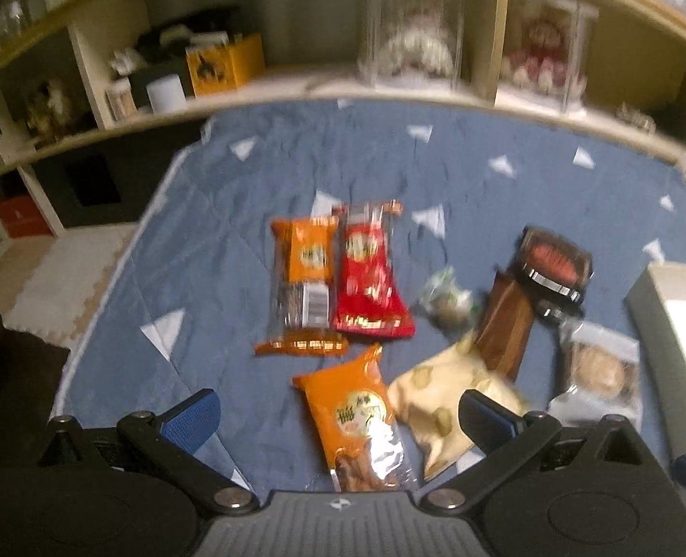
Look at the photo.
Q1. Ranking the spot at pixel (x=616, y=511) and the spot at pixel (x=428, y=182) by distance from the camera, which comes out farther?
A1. The spot at pixel (x=428, y=182)

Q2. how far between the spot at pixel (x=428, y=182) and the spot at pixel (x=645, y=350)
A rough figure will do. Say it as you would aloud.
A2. Two hundred eighty-one millimetres

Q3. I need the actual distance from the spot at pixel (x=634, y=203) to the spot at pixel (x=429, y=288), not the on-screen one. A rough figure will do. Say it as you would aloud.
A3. Three hundred sixty-nine millimetres

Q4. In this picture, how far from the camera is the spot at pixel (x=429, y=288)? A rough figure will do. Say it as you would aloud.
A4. Two hundred sixty-eight millimetres

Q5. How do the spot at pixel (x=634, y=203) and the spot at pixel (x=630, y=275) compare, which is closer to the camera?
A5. The spot at pixel (x=630, y=275)

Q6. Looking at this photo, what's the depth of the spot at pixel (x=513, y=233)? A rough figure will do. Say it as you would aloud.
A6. Three hundred twenty-five millimetres

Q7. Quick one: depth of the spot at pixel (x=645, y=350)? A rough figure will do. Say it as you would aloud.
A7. Two hundred forty-six millimetres

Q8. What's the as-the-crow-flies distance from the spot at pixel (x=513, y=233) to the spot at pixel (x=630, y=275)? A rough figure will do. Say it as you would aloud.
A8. One hundred fifty millimetres

